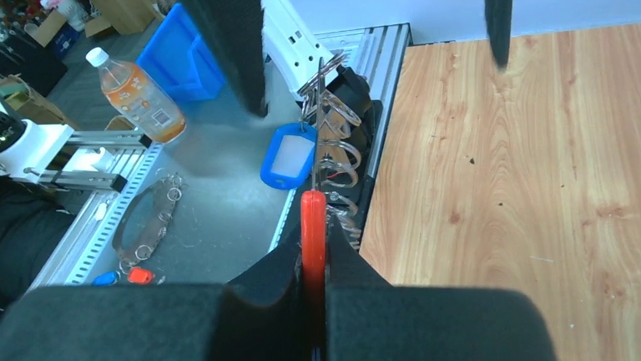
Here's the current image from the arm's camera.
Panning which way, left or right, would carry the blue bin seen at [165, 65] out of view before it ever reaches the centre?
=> right
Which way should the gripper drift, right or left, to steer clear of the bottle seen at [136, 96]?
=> right
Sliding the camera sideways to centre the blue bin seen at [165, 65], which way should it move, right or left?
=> left
